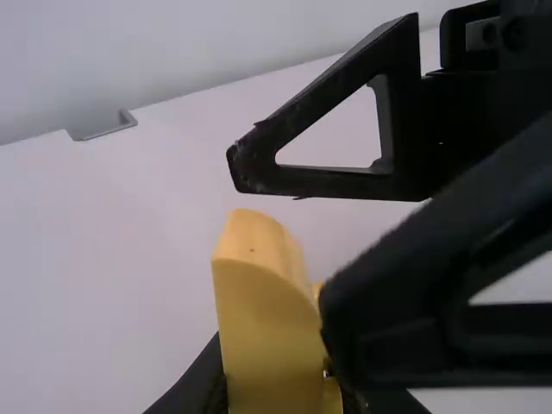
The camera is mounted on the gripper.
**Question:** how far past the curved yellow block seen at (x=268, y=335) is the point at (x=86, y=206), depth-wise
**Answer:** 21.5 centimetres

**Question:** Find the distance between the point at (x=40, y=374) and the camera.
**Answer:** 19.0 centimetres

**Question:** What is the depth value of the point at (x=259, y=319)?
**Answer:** 6.2 centimetres

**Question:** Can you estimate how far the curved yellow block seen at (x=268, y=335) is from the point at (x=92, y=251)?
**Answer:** 23.3 centimetres

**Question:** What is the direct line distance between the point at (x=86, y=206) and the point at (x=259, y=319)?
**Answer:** 27.0 centimetres

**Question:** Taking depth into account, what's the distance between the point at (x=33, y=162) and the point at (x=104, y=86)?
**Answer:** 11.9 centimetres

